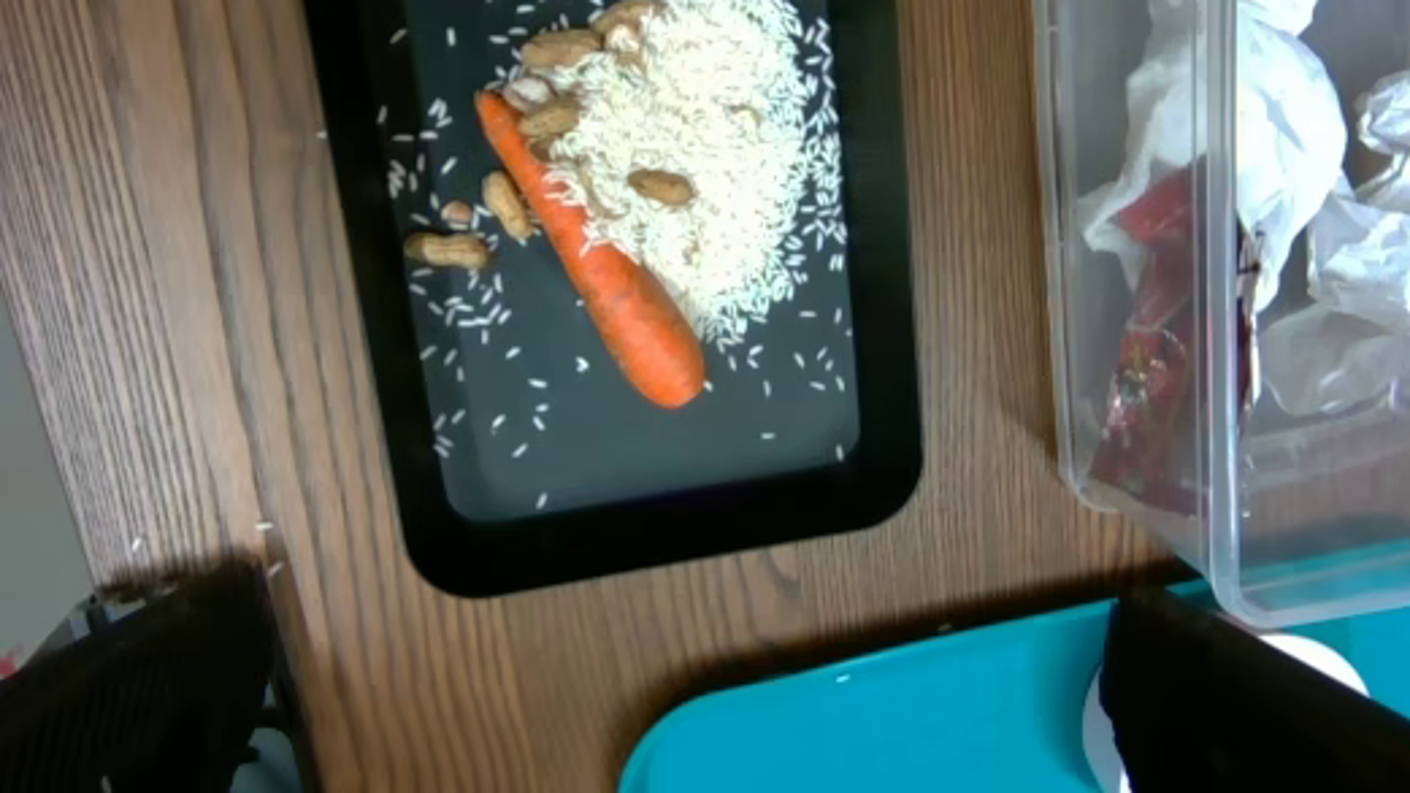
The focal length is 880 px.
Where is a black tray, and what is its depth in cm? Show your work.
Pixel: (637, 485)
Edge pixels: (344, 210), (903, 171)
Span in pixels = sqrt((903 - 344)^2 + (210 - 171)^2) = 560 px
Actual span ≈ 20.6 cm
Depth = focal length * actual span / span in pixels = 880 * 20.6 / 560 = 32.4 cm
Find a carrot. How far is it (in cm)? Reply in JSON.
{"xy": [648, 336], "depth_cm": 31.2}
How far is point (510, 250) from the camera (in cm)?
31.8
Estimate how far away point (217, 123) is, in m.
0.295
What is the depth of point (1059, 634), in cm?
39.3
